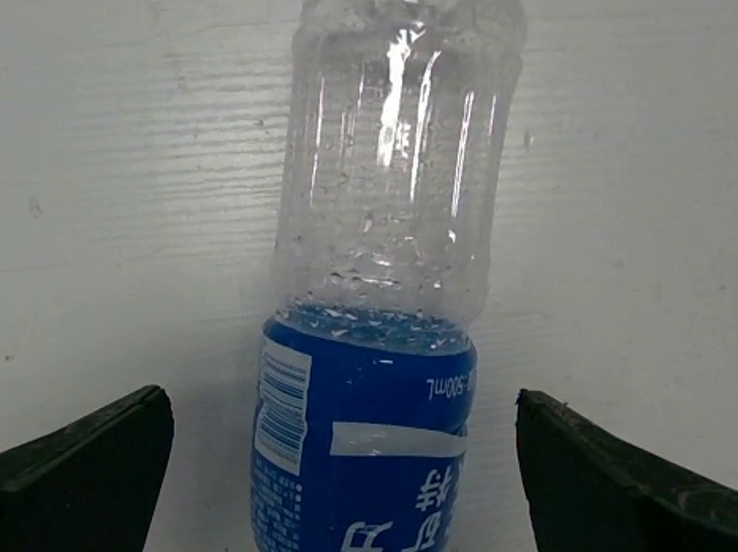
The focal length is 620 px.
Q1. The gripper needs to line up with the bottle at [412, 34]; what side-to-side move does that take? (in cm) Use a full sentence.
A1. The lateral move that lines the hand up with the bottle at [412, 34] is 2.1 cm right.

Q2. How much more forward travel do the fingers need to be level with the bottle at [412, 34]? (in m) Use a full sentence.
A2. Measured along the approach axis, the fingertips are short of the bottle at [412, 34] by 0.123 m.

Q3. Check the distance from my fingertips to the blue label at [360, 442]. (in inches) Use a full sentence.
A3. The distance separating the blue label at [360, 442] from the fingertips is 0.5 in.

